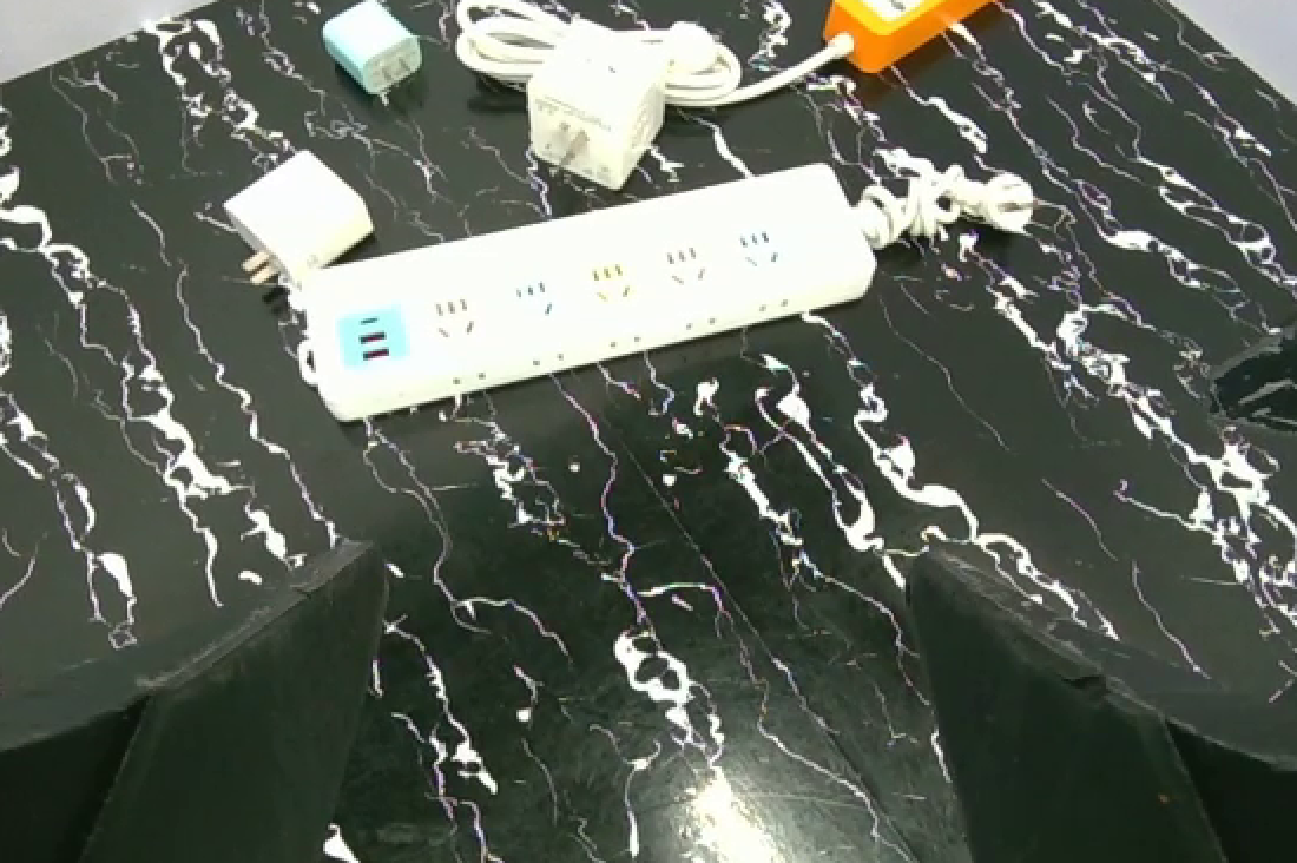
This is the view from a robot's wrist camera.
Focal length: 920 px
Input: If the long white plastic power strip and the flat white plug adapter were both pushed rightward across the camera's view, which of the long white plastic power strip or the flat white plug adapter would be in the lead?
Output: the long white plastic power strip
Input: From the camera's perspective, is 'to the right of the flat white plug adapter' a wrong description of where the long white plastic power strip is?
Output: no
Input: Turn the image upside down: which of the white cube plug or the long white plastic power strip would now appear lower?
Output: the white cube plug
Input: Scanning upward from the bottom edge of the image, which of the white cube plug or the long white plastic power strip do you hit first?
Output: the long white plastic power strip
